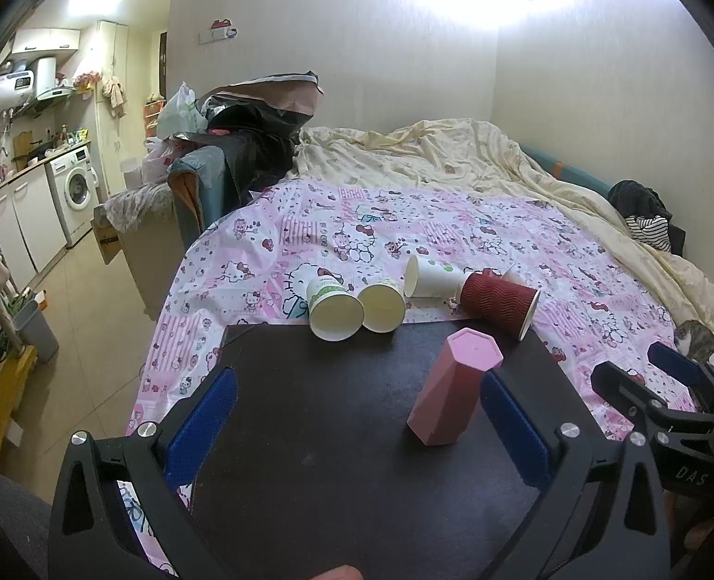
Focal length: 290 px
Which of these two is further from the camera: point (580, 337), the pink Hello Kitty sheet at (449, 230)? the pink Hello Kitty sheet at (449, 230)
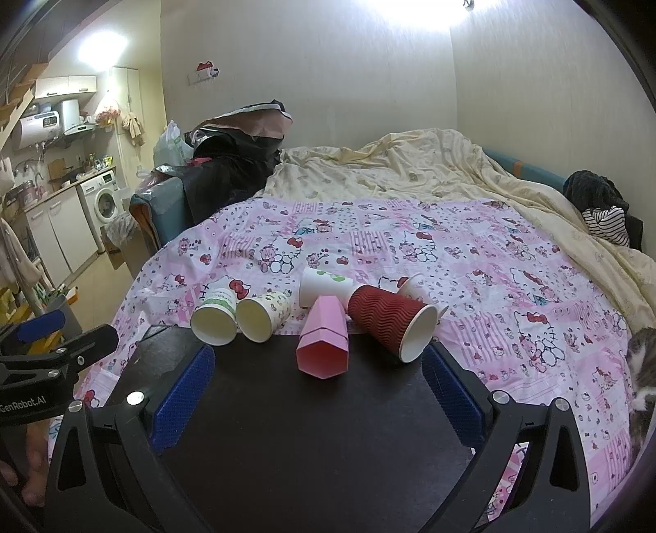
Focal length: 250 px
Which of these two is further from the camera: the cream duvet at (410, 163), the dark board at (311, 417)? the cream duvet
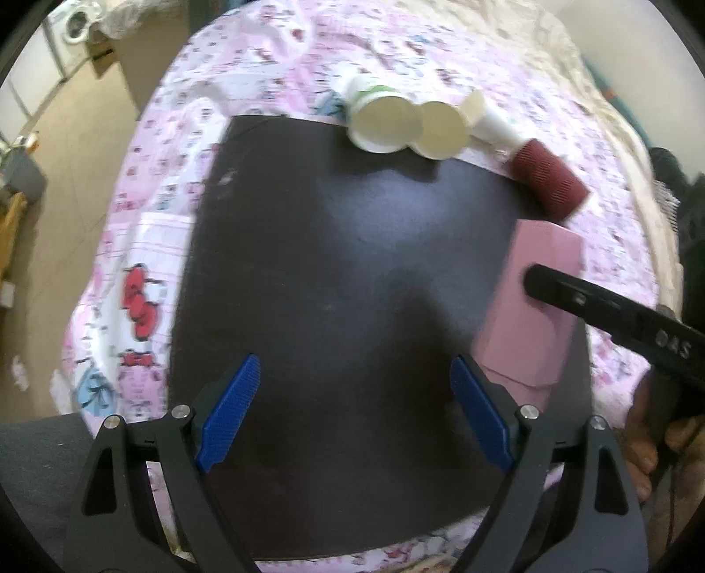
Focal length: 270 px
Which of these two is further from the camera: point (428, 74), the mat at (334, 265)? point (428, 74)
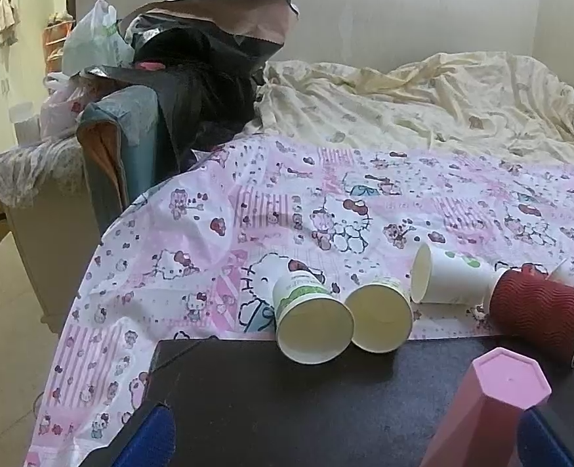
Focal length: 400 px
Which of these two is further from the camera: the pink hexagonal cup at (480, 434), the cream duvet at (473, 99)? the cream duvet
